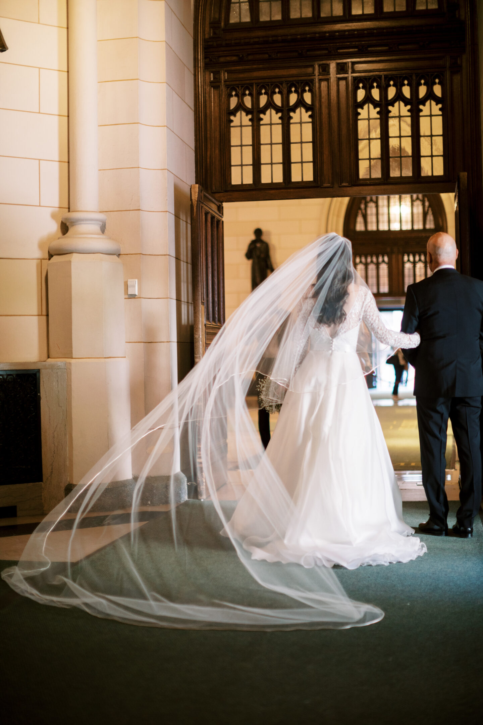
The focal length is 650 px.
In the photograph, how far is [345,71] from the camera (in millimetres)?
5957

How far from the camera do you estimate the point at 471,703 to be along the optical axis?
1.98 m

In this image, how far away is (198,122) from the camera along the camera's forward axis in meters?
6.13

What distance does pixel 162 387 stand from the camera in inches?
206

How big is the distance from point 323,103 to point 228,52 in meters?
1.00

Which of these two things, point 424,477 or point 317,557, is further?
point 424,477

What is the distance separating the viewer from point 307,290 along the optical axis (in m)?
3.75

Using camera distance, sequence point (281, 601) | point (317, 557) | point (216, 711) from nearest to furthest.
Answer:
point (216, 711) < point (281, 601) < point (317, 557)

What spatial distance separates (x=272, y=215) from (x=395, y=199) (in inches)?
150

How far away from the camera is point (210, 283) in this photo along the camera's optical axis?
5.69 m

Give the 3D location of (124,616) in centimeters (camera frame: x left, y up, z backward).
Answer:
(49, -105, -271)

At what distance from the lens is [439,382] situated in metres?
3.93

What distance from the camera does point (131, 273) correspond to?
5.17 metres

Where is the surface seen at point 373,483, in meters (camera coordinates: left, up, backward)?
(-0.74, -0.68, -3.66)

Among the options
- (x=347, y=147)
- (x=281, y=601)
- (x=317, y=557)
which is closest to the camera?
(x=281, y=601)

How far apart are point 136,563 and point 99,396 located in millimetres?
1857

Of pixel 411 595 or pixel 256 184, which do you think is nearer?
pixel 411 595

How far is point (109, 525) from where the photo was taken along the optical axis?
380 cm

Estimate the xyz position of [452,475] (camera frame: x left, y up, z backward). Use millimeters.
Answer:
(-1848, -991, -5715)

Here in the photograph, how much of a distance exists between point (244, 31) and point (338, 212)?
25.6ft

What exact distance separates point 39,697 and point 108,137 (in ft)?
14.0

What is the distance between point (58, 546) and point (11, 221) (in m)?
2.77

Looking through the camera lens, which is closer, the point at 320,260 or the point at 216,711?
the point at 216,711
